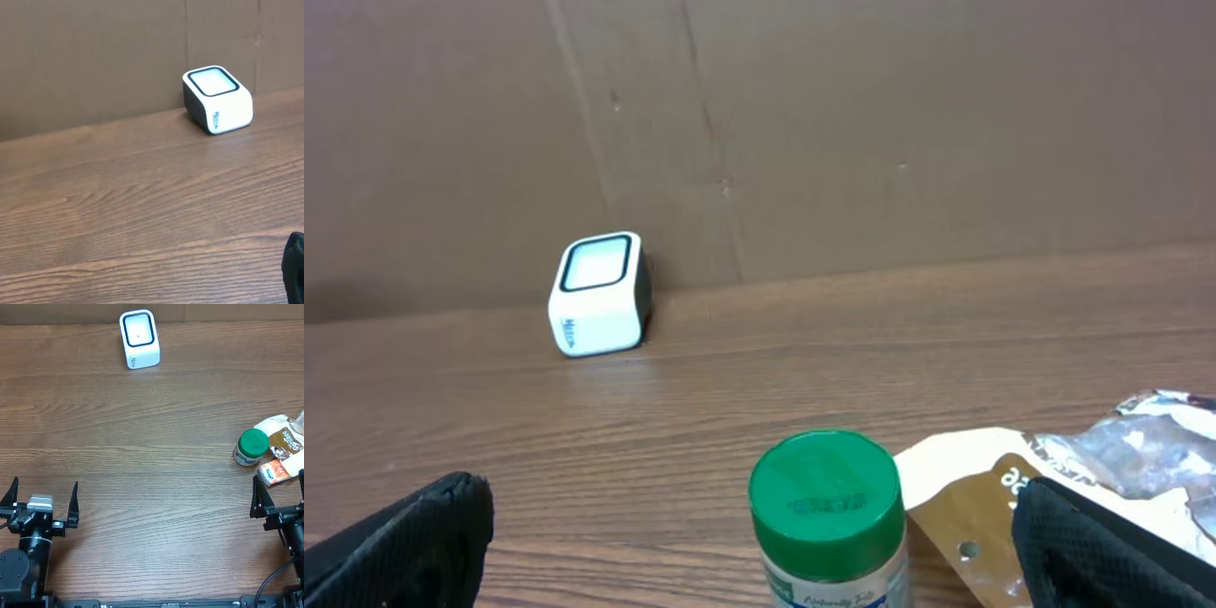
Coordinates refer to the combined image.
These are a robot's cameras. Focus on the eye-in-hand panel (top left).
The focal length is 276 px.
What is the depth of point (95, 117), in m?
0.634
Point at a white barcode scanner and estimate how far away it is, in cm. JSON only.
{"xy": [217, 100], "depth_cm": 46.5}
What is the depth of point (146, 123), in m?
0.571
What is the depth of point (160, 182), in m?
0.395
